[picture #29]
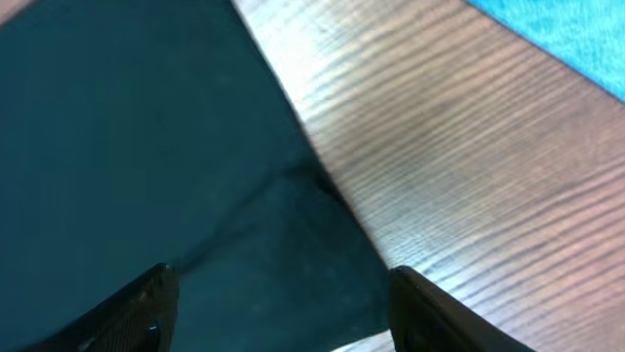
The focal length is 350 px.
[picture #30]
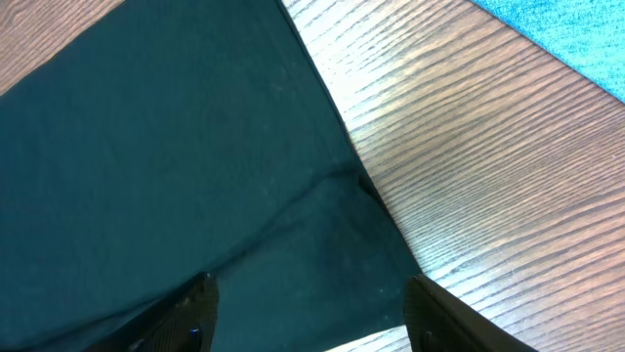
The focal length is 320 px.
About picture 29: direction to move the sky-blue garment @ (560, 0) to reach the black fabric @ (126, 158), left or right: left
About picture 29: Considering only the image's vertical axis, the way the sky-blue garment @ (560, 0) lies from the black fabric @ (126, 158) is up.
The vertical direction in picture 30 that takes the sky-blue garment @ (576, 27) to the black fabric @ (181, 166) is down.
